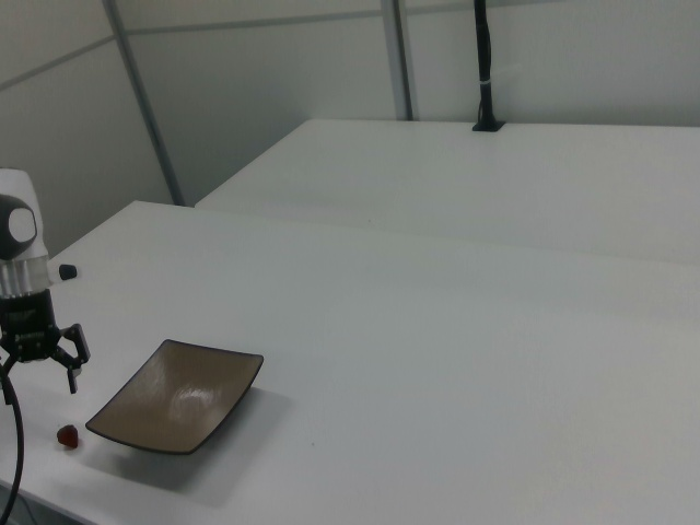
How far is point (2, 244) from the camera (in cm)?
86.8
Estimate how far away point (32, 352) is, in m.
1.00
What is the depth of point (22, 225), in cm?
90.2
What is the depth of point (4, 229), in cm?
86.7
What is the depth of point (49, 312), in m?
1.00
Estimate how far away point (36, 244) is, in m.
0.97
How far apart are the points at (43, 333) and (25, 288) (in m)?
0.08
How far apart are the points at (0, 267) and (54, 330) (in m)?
0.12
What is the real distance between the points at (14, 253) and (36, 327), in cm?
13.4
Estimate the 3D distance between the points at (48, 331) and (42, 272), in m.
0.09
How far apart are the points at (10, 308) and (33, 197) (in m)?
0.17
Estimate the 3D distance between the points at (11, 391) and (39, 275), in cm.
19.3
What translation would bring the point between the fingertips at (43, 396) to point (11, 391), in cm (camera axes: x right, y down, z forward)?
-4.5, -1.0, -0.8
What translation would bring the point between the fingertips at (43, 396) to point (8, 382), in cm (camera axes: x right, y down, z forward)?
-4.5, -2.5, -1.8
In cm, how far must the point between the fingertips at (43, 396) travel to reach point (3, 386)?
5.7
